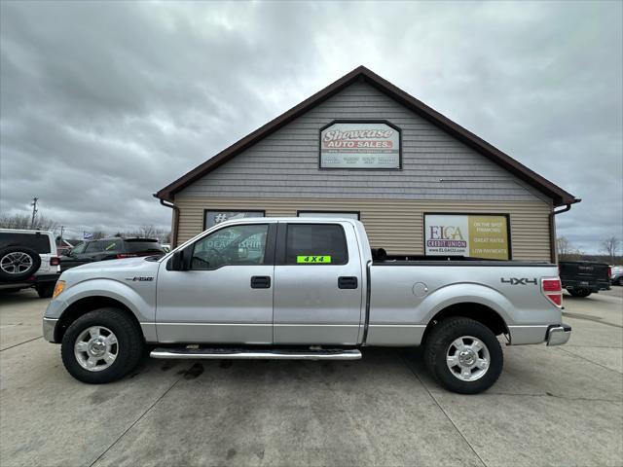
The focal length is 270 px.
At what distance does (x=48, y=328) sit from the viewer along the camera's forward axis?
3.11 meters

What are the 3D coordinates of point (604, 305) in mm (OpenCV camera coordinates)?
(9959, 2436, 9359)

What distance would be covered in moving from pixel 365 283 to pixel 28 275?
7.75 metres

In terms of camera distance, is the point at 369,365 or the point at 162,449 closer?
the point at 162,449

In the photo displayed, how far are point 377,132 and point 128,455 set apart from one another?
8.86 meters

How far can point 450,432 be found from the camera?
2354 millimetres

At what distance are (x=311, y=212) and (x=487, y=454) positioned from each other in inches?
264

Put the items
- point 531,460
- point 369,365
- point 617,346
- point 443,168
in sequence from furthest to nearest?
point 443,168 > point 617,346 > point 369,365 > point 531,460

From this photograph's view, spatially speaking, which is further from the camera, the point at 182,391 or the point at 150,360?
the point at 150,360

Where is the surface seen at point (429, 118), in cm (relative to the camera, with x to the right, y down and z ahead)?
(368, -359, 856)

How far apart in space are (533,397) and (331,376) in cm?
217

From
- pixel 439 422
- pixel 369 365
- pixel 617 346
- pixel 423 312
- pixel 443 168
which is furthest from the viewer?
pixel 443 168

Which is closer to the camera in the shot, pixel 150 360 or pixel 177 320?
pixel 177 320

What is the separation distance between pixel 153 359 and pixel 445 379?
12.0ft

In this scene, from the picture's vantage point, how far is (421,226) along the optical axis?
27.0 feet

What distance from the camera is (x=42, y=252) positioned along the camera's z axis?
7684 millimetres

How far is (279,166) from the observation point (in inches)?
336

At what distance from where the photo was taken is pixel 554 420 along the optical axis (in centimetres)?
255

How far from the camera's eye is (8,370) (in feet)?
11.1

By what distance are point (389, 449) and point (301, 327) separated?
1305 millimetres

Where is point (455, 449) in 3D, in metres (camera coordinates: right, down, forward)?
(1.13, 1.70, 2.16)

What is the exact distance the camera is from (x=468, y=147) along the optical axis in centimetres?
852

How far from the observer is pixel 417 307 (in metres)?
3.02
